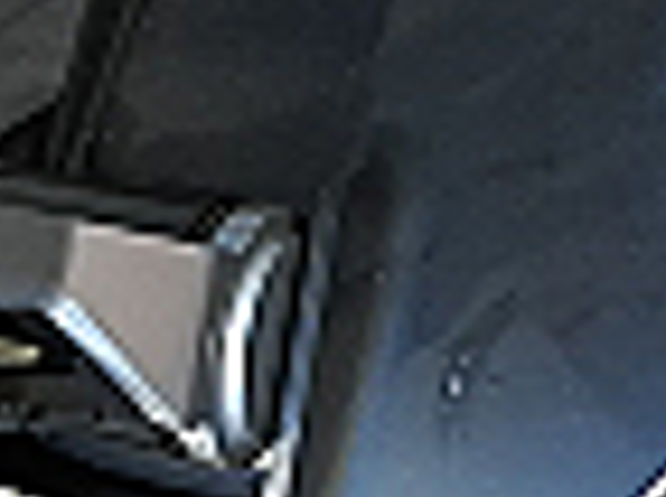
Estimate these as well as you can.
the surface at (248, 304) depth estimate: 347 millimeters
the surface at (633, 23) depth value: 409 millimeters
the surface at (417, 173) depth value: 423 millimeters
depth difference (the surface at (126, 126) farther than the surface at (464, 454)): 126 millimeters
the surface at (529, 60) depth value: 420 millimeters
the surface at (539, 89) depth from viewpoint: 415 millimeters
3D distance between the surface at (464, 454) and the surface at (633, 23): 229 millimeters
